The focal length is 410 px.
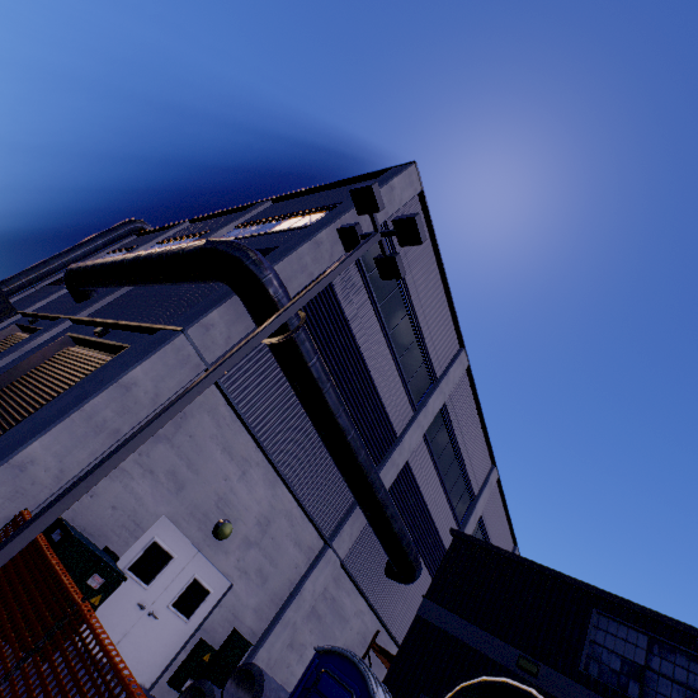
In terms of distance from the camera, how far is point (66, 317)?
13791 mm

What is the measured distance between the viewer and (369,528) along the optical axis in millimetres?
14169

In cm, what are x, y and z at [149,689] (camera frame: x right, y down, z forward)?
(-431, 736, 877)

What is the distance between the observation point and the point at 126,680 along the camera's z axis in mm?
3582

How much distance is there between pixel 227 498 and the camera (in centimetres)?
976

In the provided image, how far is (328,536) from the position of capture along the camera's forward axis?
1257 cm

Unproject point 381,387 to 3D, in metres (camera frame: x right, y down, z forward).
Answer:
(1.14, 1.33, 13.98)

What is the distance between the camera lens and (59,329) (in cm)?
1351

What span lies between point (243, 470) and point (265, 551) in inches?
99.7

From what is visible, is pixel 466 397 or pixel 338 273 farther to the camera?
pixel 466 397

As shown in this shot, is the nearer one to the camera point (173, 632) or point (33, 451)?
point (33, 451)

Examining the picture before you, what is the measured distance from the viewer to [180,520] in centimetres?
891

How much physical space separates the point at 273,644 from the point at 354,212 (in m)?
12.2

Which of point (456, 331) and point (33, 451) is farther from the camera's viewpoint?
point (456, 331)

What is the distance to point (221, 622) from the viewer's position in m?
9.91

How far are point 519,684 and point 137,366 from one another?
7821 millimetres

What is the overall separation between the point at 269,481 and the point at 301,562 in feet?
9.98

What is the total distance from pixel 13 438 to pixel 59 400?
1.40m

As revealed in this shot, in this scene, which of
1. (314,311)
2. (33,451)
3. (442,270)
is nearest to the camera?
(33,451)

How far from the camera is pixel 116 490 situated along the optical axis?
25.8ft

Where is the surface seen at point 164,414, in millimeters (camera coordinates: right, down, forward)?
(-2888, 1023, 6388)

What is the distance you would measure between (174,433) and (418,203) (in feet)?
36.7

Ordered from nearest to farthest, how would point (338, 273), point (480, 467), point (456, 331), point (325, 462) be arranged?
point (338, 273)
point (325, 462)
point (456, 331)
point (480, 467)
